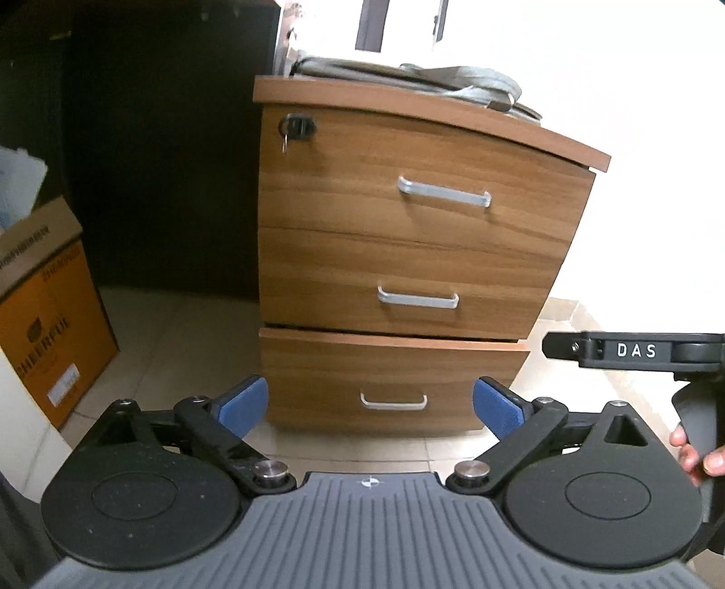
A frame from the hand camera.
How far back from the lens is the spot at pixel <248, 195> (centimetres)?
around 70.3 centimetres

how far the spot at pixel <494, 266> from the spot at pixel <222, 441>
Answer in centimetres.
around 37.9 centimetres

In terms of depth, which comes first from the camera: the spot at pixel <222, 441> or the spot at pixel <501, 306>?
the spot at pixel <222, 441>

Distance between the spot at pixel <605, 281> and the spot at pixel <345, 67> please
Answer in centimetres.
around 95.1 centimetres

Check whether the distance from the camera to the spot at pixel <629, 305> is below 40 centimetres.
no

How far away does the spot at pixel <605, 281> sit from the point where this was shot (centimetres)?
around 87.2 centimetres

